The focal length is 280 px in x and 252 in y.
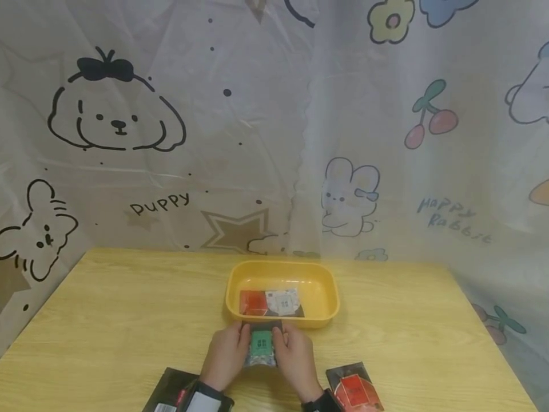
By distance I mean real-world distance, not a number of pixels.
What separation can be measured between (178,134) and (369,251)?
1.902 feet

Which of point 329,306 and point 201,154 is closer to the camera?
point 201,154

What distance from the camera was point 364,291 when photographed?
0.72 meters

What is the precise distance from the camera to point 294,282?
69.7 centimetres

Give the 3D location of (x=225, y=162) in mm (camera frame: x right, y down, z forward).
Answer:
(-102, -99, 587)

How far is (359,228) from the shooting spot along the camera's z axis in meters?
0.71

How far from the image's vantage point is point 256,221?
697 mm

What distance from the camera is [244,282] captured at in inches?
26.49

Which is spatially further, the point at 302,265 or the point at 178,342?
the point at 302,265

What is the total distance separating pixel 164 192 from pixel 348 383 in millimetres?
573

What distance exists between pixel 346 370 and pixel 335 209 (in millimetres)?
374

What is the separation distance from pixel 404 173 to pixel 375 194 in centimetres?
7.5

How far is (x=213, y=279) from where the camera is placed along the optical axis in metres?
0.73

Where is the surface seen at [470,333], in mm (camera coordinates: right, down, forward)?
(442, 319, 637)

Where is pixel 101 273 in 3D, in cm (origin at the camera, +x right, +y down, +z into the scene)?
(-43.9, 19.1, 72.2)

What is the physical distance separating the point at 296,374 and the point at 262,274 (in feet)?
0.90

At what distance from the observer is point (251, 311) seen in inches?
24.97

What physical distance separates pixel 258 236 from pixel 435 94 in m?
0.51

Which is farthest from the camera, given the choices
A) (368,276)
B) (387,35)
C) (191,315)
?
(368,276)

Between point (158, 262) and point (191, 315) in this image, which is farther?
point (158, 262)

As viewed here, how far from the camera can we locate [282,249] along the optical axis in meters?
0.77

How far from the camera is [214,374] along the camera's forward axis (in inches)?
16.63

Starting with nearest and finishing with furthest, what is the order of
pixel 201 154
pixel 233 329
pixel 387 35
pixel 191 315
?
pixel 387 35, pixel 233 329, pixel 201 154, pixel 191 315
